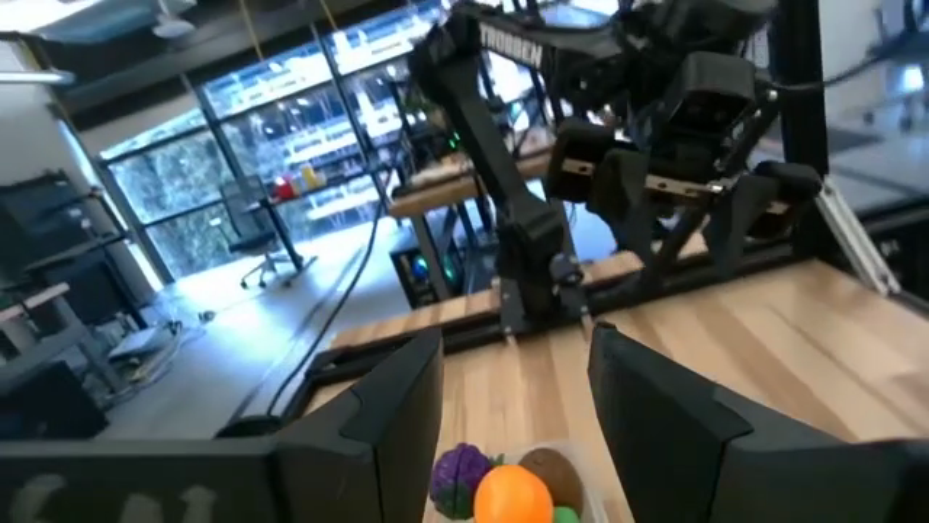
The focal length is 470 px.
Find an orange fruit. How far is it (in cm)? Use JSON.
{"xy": [511, 499], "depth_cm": 30.8}
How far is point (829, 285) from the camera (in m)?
0.552
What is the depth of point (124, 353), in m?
3.593
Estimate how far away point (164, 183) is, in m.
4.431
